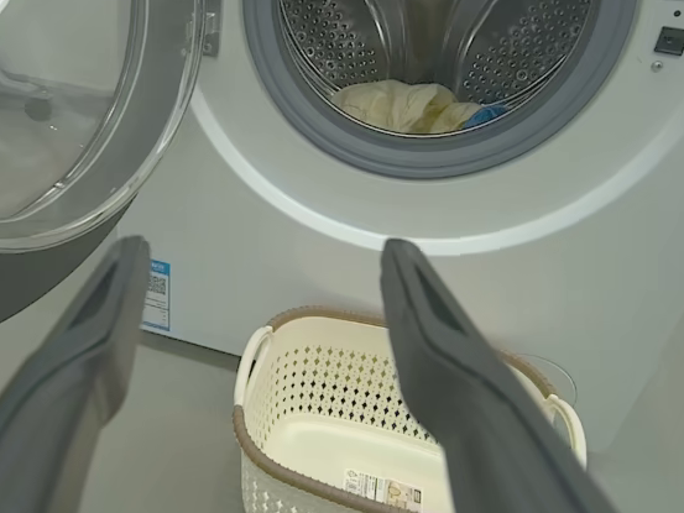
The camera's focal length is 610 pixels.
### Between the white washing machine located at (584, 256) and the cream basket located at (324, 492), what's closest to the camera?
the cream basket

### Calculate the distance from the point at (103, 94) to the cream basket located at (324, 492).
0.336 m

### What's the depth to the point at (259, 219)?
0.634 m

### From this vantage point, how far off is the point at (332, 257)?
0.645 m

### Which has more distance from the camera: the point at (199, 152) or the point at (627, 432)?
the point at (627, 432)

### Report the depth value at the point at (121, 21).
0.399 m

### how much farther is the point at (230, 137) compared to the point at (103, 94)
0.180 m

